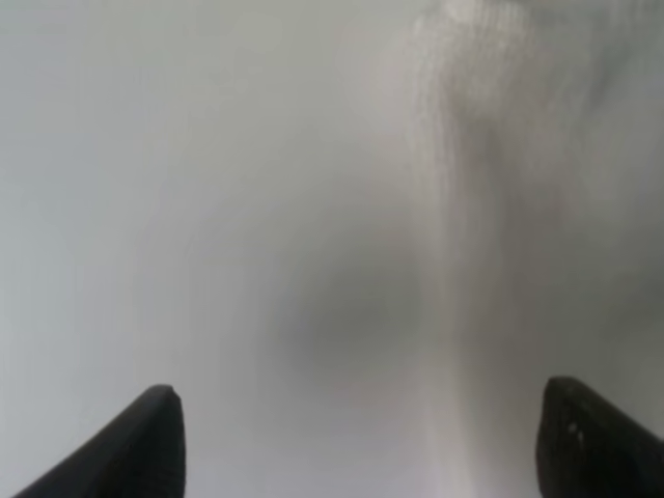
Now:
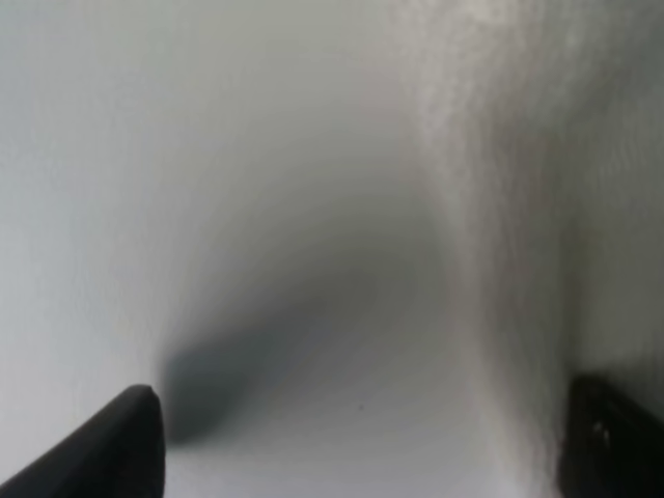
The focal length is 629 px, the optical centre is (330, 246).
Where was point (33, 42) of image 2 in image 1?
[144, 19]
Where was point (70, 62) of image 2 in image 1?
[168, 39]
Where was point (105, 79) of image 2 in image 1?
[193, 56]
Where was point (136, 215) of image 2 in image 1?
[195, 161]
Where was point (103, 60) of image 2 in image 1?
[194, 43]
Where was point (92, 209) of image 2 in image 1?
[162, 151]
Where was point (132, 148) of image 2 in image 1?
[202, 110]
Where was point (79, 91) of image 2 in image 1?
[171, 62]
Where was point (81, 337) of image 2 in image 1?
[131, 253]
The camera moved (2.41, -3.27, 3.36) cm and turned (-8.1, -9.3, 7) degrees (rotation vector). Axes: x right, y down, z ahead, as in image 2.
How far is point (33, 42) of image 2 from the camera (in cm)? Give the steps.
In image 1: (144, 19)
Lens distortion: small
With the camera's turn undone = (144, 19) rotated by (8.1, 9.3, -7) degrees = (211, -57)
Disparity in x = 211 − 33 = 178 px
Pixels from centre = 211 − 330 = -119 px
Depth = (focal length × move right − pixels from centre × move ahead) ÷ disparity = (629 × 2.41 − (-119) × 3.36) ÷ 178 = (1515.89 − (-399.84)) ÷ 178 = 1915.73 ÷ 178 = 10.8 cm
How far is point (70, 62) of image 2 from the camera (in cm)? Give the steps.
In image 1: (168, 39)
Lens distortion: small
With the camera's turn undone = (168, 39) rotated by (8.1, 9.3, -7) degrees = (238, -40)
Disparity in x = 238 − 70 = 168 px
Pixels from centre = 238 − 330 = -92 px
Depth = (focal length × move right − pixels from centre × move ahead) ÷ disparity = (629 × 2.41 − (-92) × 3.36) ÷ 168 = (1515.89 − (-309.12)) ÷ 168 = 1825.01 ÷ 168 = 10.9 cm
